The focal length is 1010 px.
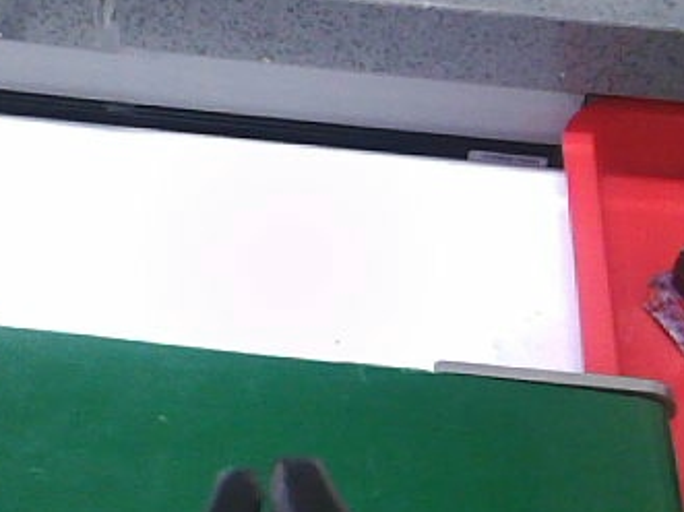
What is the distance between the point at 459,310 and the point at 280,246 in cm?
8.6

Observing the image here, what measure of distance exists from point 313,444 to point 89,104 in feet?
0.866

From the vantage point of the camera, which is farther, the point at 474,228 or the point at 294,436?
the point at 474,228

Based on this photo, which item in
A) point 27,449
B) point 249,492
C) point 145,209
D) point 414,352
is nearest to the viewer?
point 249,492

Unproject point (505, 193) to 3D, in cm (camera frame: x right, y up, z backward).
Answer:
(7.8, 3.0, -49.6)

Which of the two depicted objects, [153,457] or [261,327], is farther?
[261,327]

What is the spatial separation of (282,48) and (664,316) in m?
0.199

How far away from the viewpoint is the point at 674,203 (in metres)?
0.496

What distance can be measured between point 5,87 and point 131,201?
0.327 ft

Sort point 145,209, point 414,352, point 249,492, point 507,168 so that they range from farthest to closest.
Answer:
point 507,168, point 145,209, point 414,352, point 249,492

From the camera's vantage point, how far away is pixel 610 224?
1.593 feet

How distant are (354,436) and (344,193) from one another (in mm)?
185

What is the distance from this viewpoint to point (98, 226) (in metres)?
0.463

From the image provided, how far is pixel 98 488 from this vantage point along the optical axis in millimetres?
307

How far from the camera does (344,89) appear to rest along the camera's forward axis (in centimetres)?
48.9

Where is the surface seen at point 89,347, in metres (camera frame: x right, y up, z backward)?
(-0.085, -0.031, -0.337)

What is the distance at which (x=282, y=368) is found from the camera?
33.9 centimetres

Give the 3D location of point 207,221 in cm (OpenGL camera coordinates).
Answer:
(-6.3, 1.6, -47.0)

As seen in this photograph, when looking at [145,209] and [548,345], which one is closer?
[548,345]

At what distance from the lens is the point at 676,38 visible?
43.3 cm

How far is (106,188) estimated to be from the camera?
1.570ft

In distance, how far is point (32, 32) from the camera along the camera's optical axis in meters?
0.452

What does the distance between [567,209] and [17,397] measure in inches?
10.99
